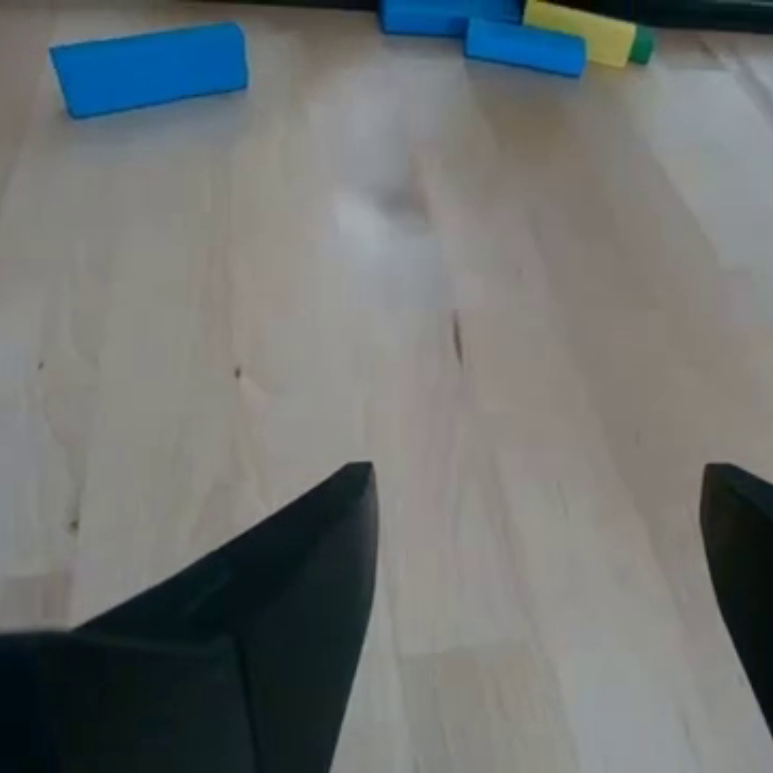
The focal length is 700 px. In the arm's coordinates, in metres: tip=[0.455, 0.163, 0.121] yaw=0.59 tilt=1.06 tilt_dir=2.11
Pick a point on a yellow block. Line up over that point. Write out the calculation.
Yellow block: at (613, 46)
Where the gripper would land: (468, 714)
Offset right in the picture ≈ 0.088 m
Offset up in the picture ≈ 0.403 m
Picture right, in the arm's axes = (cos(yaw), sin(yaw)) = (cos(0.59), sin(0.59)) = (0.831, 0.556)
Picture up, in the arm's axes = (-sin(yaw), cos(yaw)) = (-0.556, 0.831)
Move = offset right × picture right + offset up × picture up = 0.088 × (0.831, 0.556) + 0.403 × (-0.556, 0.831) = (-0.151, 0.384) m
Goal = tip + move = (0.455, 0.163) + (-0.151, 0.384) = (0.304, 0.547) m
Length of the move = √((-0.151)² + 0.384²) = 0.413 m
Lined up before the move (within 0.02 m)? 0.413 ≥ 0.02, so no
